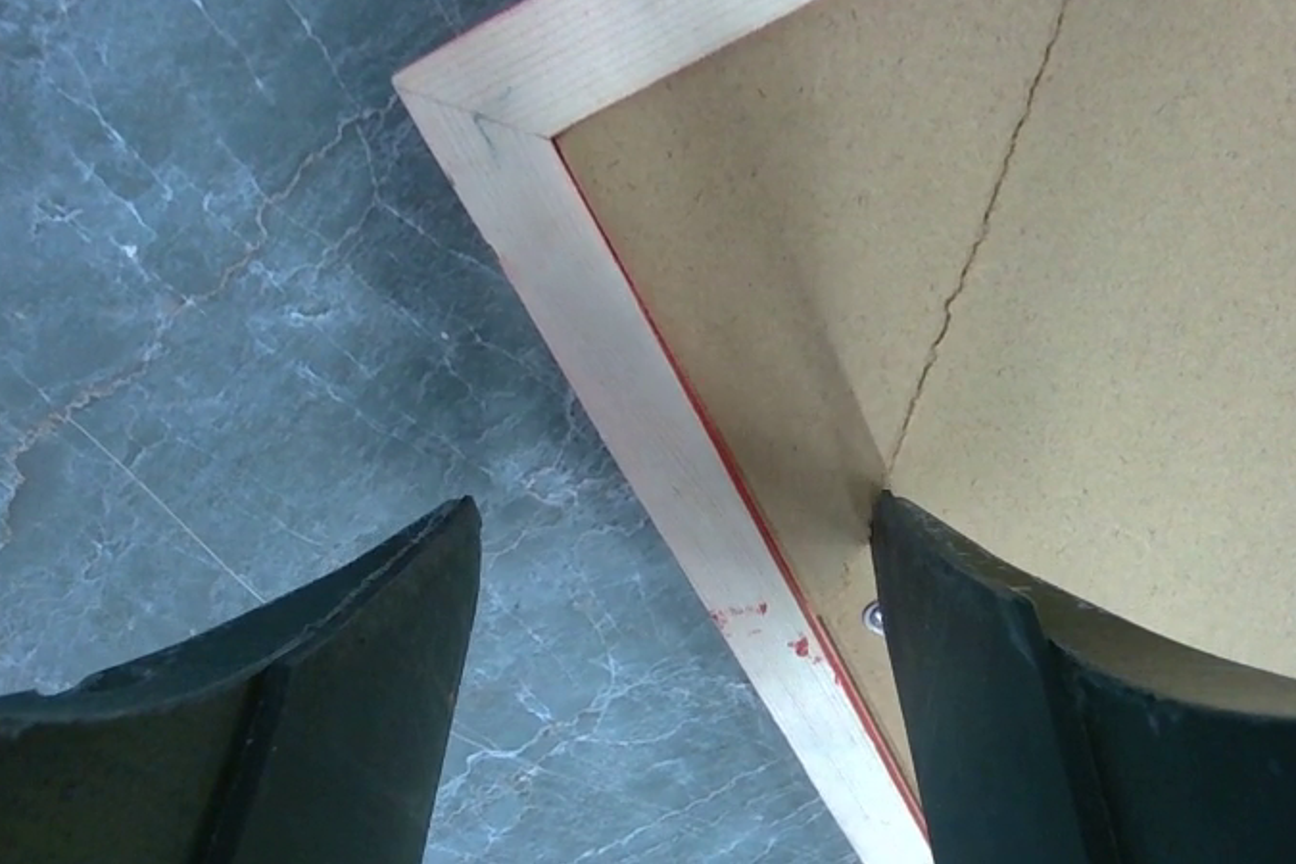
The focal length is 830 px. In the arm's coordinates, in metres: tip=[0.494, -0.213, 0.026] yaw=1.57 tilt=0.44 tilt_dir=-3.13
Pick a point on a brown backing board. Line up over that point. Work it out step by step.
Brown backing board: pixel (1197, 436)
Where the gripper would land: (676, 515)
Gap right in the image: about 0.091 m
Gap up in the image: about 0.014 m
Image right, in the arm's axes = (cos(yaw), sin(yaw)) = (cos(1.57), sin(1.57)) = (0.001, 1.000)
Image up, in the arm's axes = (-sin(yaw), cos(yaw)) = (-1.000, 0.001)
Move = gap right * image right + gap up * image up = 0.091 * (0.001, 1.000) + 0.014 * (-1.000, 0.001) = (-0.014, 0.091) m
Target = tip + move = (0.494, -0.213) + (-0.014, 0.091) = (0.480, -0.122) m
Distance to move = sqrt((-0.014)^2 + 0.091^2) = 0.092 m
Lined up already (within 0.02 m)? 0.092 >= 0.02, so no
